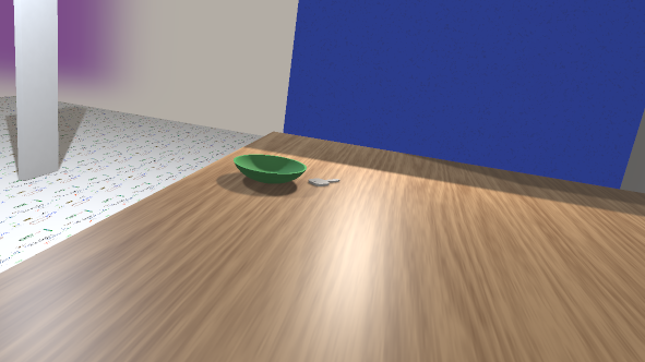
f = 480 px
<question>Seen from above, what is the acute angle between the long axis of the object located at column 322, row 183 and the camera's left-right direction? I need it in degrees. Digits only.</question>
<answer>41</answer>
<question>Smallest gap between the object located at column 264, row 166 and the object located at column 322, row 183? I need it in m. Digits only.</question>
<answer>0.016</answer>
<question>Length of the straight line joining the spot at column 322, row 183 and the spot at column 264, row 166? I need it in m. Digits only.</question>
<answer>0.101</answer>
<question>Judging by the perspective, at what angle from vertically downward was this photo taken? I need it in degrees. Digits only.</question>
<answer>75</answer>
